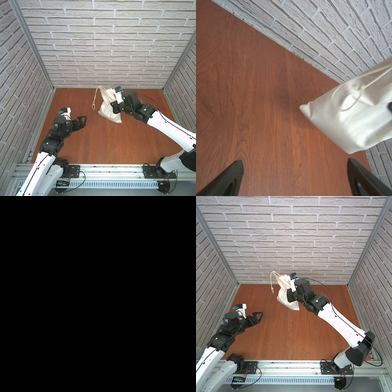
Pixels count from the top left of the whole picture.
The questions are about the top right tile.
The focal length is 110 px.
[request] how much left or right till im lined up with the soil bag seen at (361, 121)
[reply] 5.3 in to the right
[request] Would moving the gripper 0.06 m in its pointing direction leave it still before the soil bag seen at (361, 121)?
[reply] yes
